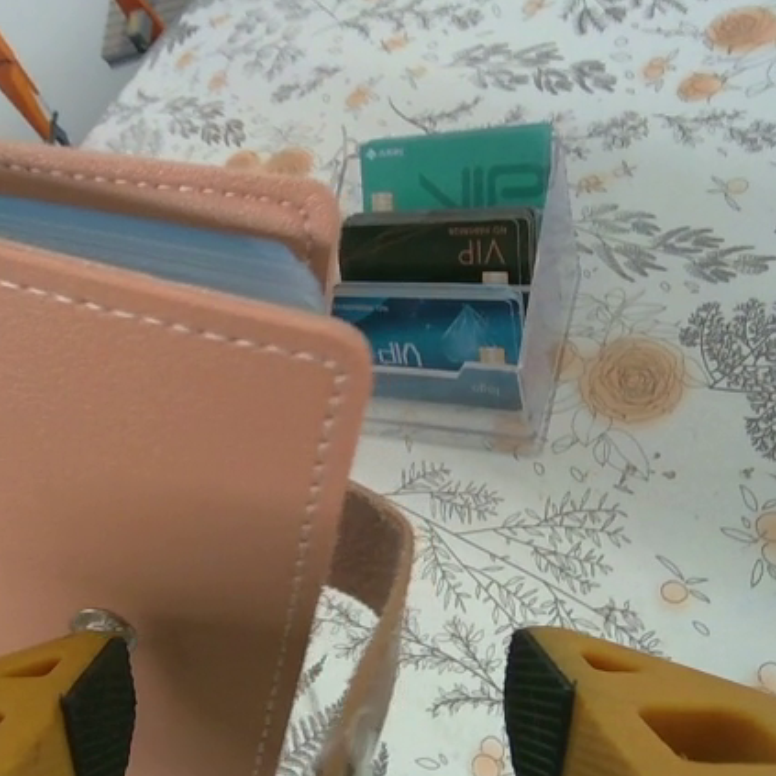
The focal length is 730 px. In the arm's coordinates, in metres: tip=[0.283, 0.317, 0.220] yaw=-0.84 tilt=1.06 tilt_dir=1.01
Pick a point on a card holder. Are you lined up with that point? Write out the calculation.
Card holder: pixel (43, 432)
Spot straight below the gripper: (320, 665)
Error right in the picture ≈ -0.016 m
Error up in the picture ≈ 0.021 m
Picture right, in the arm's axes = (cos(yaw), sin(yaw)) = (cos(-0.84), sin(-0.84)) = (0.667, -0.745)
Picture up, in the arm's axes = (-sin(yaw), cos(yaw)) = (0.745, 0.667)
Move = error right × picture right + error up × picture up = -0.016 × (0.667, -0.745) + 0.021 × (0.745, 0.667) = (0.005, 0.026) m
New position = tip + move = (0.283, 0.317) + (0.005, 0.026) = (0.288, 0.343) m
Length of the move = √(0.005² + 0.026²) = 0.026 m
Lined up (within 0.02 m)? 0.026 ≥ 0.02, so no
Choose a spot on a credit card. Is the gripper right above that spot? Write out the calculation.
Credit card: pixel (479, 246)
Spot straight below the gripper: (320, 665)
Error right in the picture ≈ 0.004 m
Error up in the picture ≈ 0.191 m
Picture right, in the arm's axes = (cos(yaw), sin(yaw)) = (cos(-0.84), sin(-0.84)) = (0.667, -0.745)
Picture up, in the arm's axes = (-sin(yaw), cos(yaw)) = (0.745, 0.667)
Move = error right × picture right + error up × picture up = 0.004 × (0.667, -0.745) + 0.191 × (0.745, 0.667) = (0.145, 0.124) m
New position = tip + move = (0.283, 0.317) + (0.145, 0.124) = (0.428, 0.441) m
Length of the move = √(0.145² + 0.124²) = 0.191 m
Lined up (within 0.02 m)? 0.191 ≥ 0.02, so no
